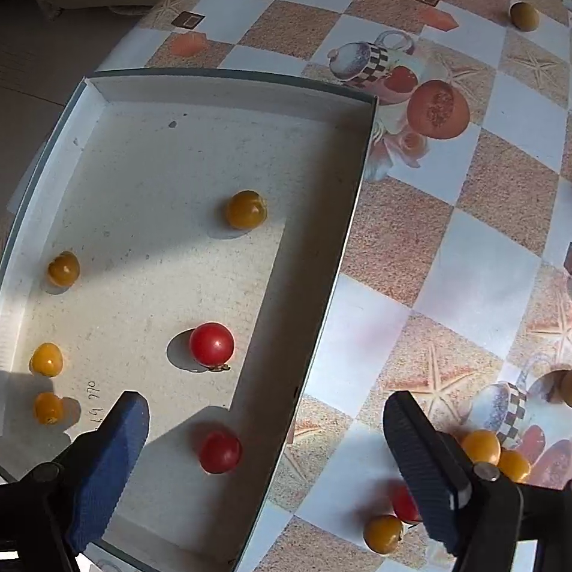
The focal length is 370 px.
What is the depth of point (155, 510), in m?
0.19
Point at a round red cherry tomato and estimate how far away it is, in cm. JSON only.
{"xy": [222, 450], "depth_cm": 17.8}
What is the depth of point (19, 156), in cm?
102.2
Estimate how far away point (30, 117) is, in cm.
104.5
